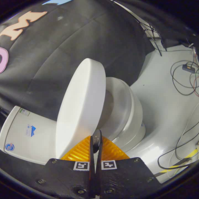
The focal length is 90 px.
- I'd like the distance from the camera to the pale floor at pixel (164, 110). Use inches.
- 18.8 in
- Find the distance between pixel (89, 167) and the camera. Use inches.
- 2.3 in
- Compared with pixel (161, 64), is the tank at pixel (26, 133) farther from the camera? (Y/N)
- N
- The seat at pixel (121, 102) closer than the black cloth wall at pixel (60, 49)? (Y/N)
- Y
